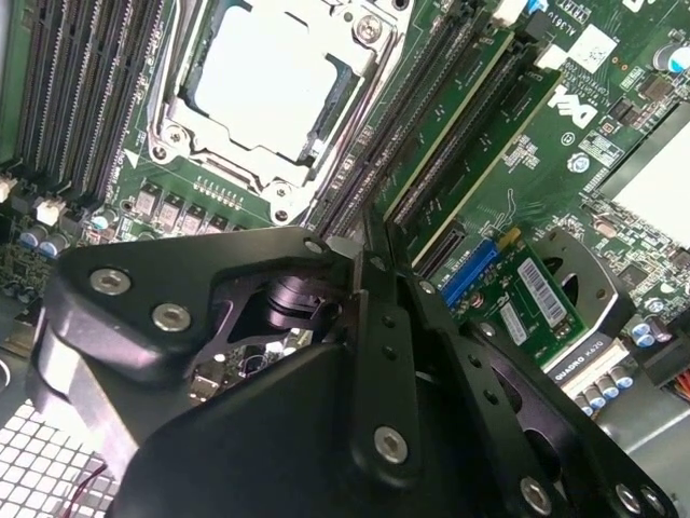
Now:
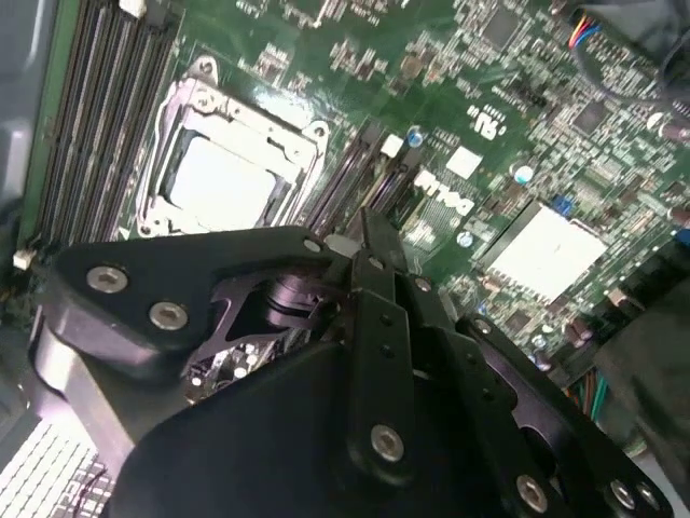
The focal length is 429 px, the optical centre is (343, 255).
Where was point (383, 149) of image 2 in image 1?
[495, 16]
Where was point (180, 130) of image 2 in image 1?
[210, 0]
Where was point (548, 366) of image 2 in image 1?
[668, 336]
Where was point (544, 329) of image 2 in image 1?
[663, 289]
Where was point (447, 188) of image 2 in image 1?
[565, 88]
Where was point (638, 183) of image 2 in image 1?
out of view
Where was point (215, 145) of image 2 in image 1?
[257, 18]
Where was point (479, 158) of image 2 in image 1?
[613, 41]
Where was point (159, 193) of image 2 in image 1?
[178, 96]
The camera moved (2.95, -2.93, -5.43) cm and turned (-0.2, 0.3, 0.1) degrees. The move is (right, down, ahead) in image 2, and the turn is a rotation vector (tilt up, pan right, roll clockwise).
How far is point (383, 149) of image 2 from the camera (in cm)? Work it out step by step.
Same point in image 1: (495, 16)
Lens distortion: small
Corrected for the turn = (495, 16) rotated by (0.2, -0.3, -0.1) degrees = (492, 14)
Disparity in y = 14 - 149 = -135 px
Pixels from centre = 14 - 255 = -241 px
Depth = (focal length * move down - pixels from centre * move ahead) / disparity = (429 * (-2.93) - (-241) * (-5.43)) / (-135) = (-1256.97 - 1308.63) / (-135) = -2565.6 / (-135) = 19.0 cm
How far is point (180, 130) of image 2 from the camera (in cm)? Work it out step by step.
Same point in image 1: (210, 0)
Lens distortion: small
Corrected for the turn = (210, 0) rotated by (0.2, -0.3, -0.1) degrees = (207, -2)
Disparity in y = -2 - 130 = -132 px
Pixels from centre = -2 - 255 = -257 px
Depth = (focal length * move down - pixels from centre * move ahead) / disparity = (429 * (-2.93) - (-257) * (-5.43)) / (-132) = (-1256.97 - 1395.51) / (-132) = -2652.48 / (-132) = 20.1 cm
